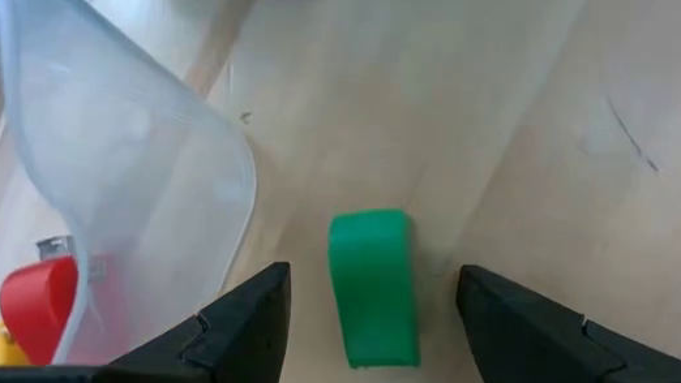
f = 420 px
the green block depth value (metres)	0.089
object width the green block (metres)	0.017
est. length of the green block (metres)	0.034
